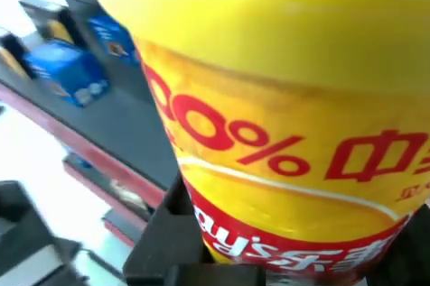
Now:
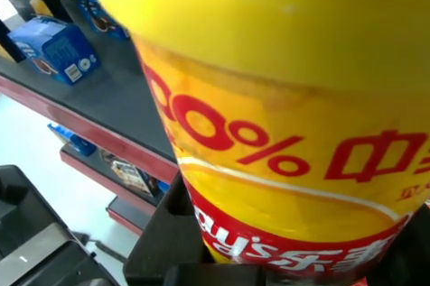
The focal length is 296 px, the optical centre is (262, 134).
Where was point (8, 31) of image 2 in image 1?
[26, 52]
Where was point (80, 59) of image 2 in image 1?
[92, 84]
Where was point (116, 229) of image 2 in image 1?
[109, 240]
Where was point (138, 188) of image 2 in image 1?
[135, 204]
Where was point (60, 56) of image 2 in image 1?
[73, 80]
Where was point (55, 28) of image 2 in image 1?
[70, 54]
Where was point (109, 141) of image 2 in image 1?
[111, 167]
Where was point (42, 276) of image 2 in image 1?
out of view
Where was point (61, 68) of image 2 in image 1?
[72, 90]
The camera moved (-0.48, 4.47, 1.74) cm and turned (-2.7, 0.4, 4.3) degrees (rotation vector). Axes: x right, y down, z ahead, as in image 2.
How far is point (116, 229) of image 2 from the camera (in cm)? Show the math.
In image 1: (109, 240)
Lens distortion: small
Corrected for the turn = (109, 240) rotated by (2.7, -0.4, -4.3) degrees = (117, 236)
Parallax in y = 236 - 229 = 7 px, too small to triangulate
Estimated depth ~ 146.5 cm
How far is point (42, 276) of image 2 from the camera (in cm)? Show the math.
In image 1: out of view, so can't triangulate
Estimated depth ~ 44.5 cm
